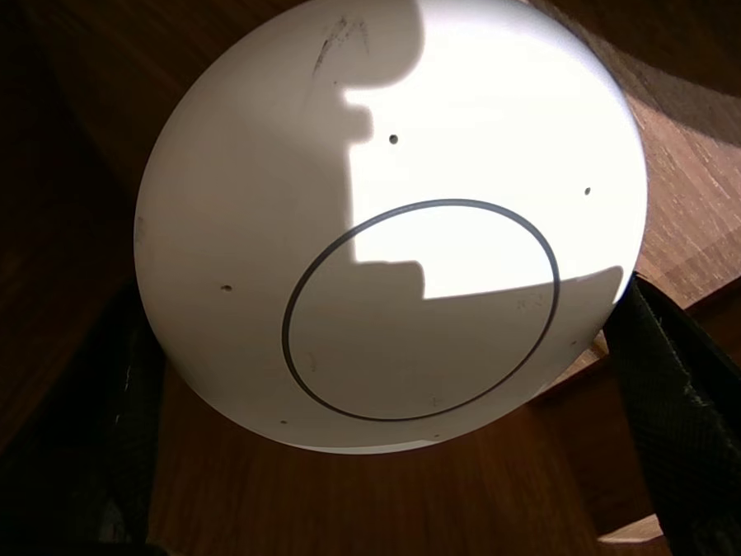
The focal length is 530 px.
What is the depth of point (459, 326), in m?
0.085
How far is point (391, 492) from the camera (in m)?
0.198
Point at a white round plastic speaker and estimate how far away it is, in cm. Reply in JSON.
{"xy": [391, 200], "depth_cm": 7.2}
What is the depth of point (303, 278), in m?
0.077
